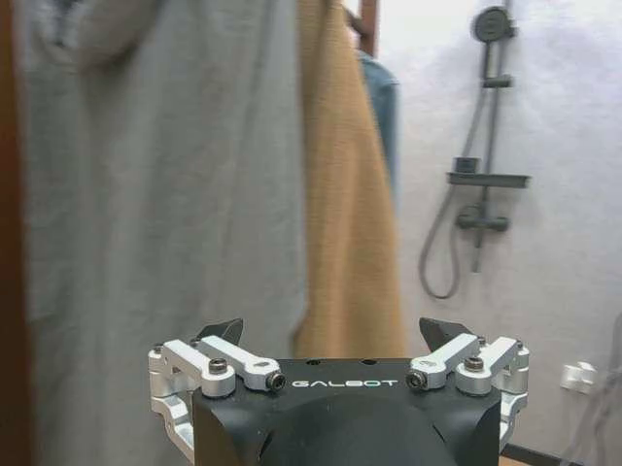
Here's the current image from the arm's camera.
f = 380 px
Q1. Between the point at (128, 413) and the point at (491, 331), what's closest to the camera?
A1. point at (128, 413)

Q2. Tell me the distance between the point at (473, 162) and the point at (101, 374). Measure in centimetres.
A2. 141.7

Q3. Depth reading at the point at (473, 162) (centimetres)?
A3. 143.6

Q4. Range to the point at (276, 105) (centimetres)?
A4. 24.1

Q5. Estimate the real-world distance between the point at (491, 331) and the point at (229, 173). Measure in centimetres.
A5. 153.5

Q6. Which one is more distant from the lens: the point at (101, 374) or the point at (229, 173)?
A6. point at (101, 374)

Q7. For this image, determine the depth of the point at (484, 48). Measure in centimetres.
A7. 137.0

